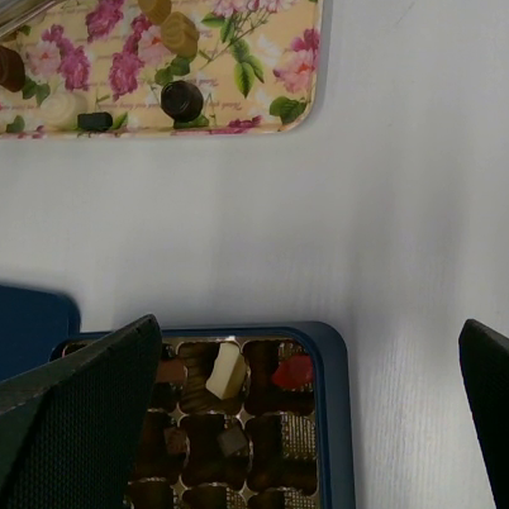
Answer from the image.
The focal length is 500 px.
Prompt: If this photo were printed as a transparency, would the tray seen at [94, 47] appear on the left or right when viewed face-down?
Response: right

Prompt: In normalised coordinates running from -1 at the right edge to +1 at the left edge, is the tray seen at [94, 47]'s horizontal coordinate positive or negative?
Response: positive

